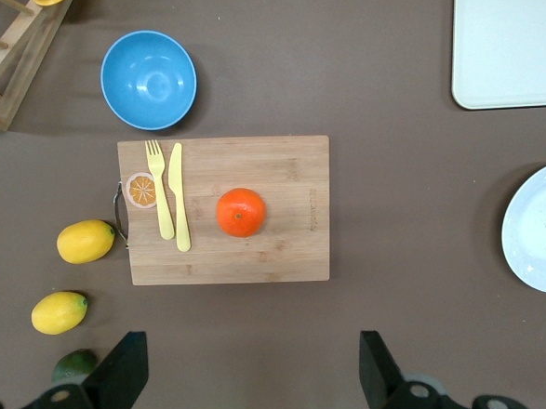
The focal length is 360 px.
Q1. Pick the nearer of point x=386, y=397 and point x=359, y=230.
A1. point x=386, y=397

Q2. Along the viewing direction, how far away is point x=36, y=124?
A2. 0.568 meters

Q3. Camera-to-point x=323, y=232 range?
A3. 0.582 meters

